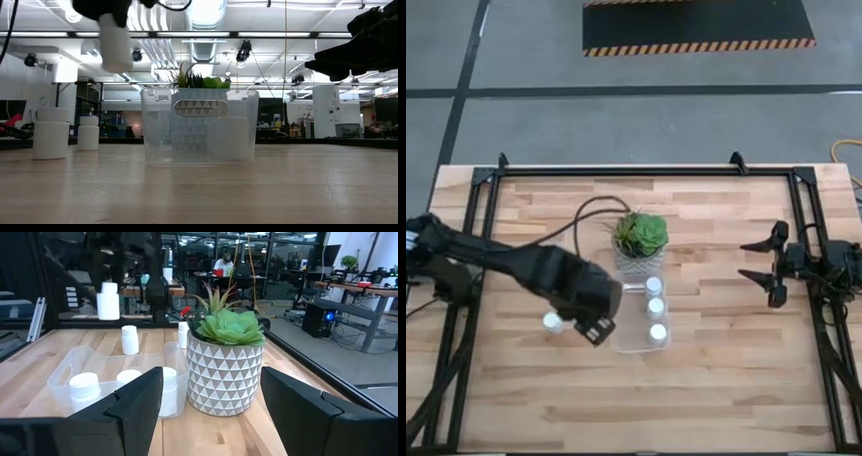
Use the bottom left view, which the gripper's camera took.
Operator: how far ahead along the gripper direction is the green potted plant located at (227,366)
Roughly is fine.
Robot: 17 cm.
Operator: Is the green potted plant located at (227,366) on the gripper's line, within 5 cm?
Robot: No.
